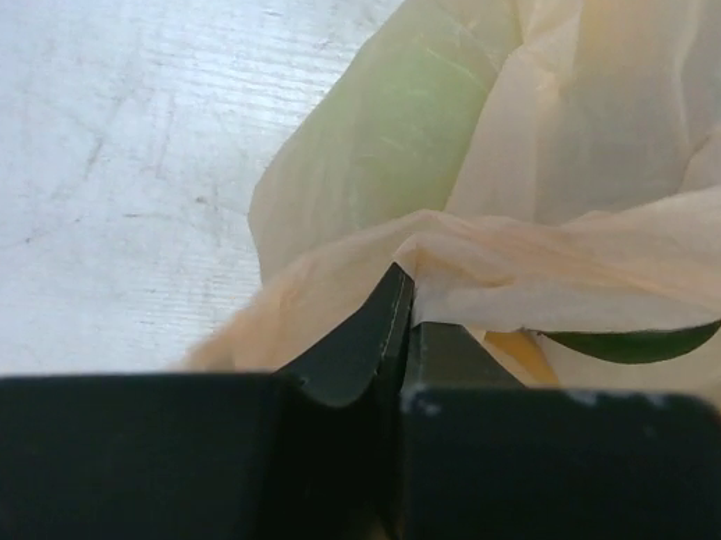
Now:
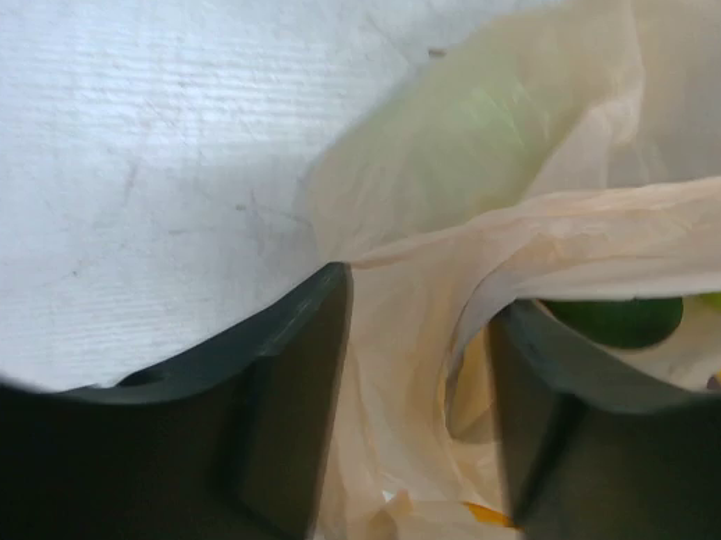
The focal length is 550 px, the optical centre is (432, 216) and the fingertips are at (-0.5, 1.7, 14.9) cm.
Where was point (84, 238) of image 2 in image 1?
[41, 207]
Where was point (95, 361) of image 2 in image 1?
[36, 332]
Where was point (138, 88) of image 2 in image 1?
[114, 62]
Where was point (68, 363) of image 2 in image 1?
[11, 331]
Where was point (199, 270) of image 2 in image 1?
[149, 258]
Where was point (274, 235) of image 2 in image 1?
[232, 235]
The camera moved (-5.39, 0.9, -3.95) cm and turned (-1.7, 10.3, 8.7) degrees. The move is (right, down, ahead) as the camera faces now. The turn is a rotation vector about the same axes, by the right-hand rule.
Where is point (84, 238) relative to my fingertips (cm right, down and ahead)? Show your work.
Match in image 1: (41, 207)
Lens distortion: small
With the camera's turn undone = (41, 207) rotated by (1.7, -10.3, -8.7) degrees = (-128, 265)
Shift in x = -128 - 84 = -212 px
Pixels from centre = -128 - 432 = -560 px
Depth = (focal length * move right - pixels from centre * move ahead) / shift = (550 * (-5.39) - (-560) * (-3.95)) / (-212) = (-2964.5 - 2212) / (-212) = -5176.5 / (-212) = 24.4 cm
Right of the camera ~ -15.7 cm
Down from the camera ~ 1.0 cm
Offset = (right, down, depth) - fingertips = (-15.7, 1.0, 24.4) - (-0.5, 1.7, 14.9) = (-15.2, -0.7, 9.5) cm
Would closing now pinch that exact spot? no
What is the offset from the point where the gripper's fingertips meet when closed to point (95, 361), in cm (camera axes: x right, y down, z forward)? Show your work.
Match in image 1: (36, 332)
Lens distortion: small
With the camera's turn undone = (36, 332) rotated by (1.7, -10.3, -8.7) degrees = (-107, 408)
Shift in x = -107 - 95 = -202 px
Pixels from centre = -107 - 432 = -539 px
Depth = (focal length * move right - pixels from centre * move ahead) / shift = (550 * (-5.39) - (-539) * (-3.95)) / (-202) = (-2964.5 - 2129.05) / (-202) = -5093.55 / (-202) = 25.2 cm
Right of the camera ~ -15.7 cm
Down from the camera ~ 6.7 cm
Offset = (right, down, depth) - fingertips = (-15.7, 6.7, 25.2) - (-0.5, 1.7, 14.9) = (-15.2, 5.0, 10.3) cm
Would closing now pinch that exact spot? no
